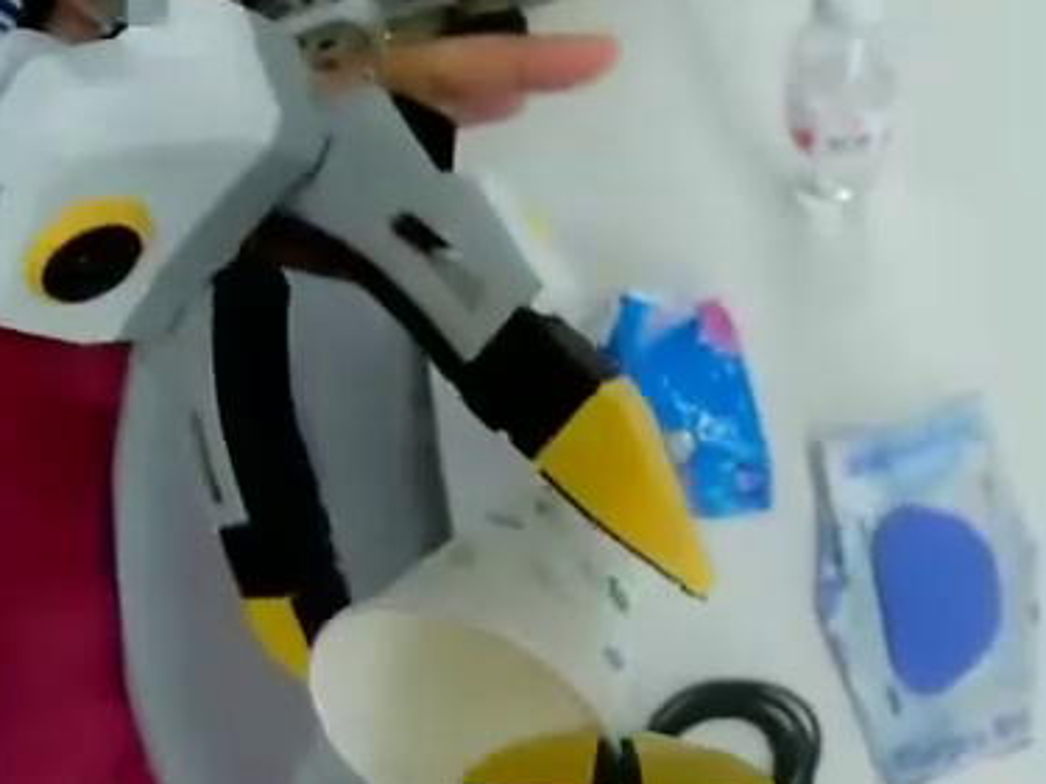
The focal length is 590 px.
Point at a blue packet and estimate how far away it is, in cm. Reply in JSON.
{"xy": [673, 347], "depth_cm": 33.3}
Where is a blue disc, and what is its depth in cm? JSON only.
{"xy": [935, 567], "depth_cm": 29.7}
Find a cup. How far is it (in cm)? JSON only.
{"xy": [495, 645], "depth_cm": 10.5}
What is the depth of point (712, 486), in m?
0.322
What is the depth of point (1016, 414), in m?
0.302
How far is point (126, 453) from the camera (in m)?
0.244
